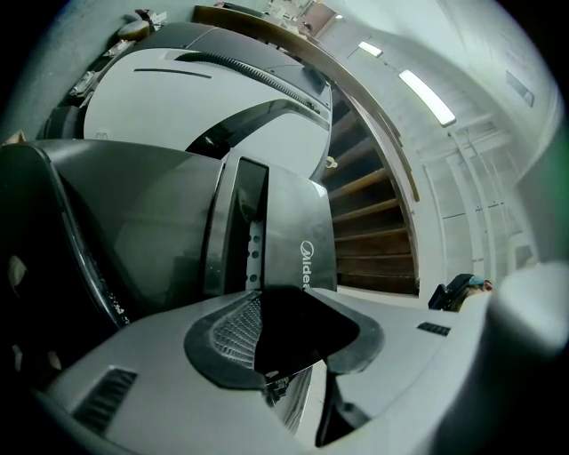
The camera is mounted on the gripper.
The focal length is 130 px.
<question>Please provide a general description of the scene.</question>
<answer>A wide-angle, fisheye view shows two rounded household appliances standing side by side, with part of the gripper in the foreground. Beyond them are brown slats or shelves, and a pale room with bright ceiling lights extends to the right. The image appears rotated, and its corners are dark.</answer>
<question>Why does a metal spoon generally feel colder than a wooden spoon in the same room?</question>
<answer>Metal conducts heat away from the hand more quickly than wood does.</answer>
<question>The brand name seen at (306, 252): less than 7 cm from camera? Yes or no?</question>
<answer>no</answer>
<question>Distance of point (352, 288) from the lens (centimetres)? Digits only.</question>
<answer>160.0</answer>
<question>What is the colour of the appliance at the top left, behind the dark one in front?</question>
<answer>White and dark grey</answer>
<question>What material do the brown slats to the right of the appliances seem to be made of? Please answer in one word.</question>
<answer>Wood</answer>
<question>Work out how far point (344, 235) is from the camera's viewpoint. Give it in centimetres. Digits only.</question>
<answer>152.8</answer>
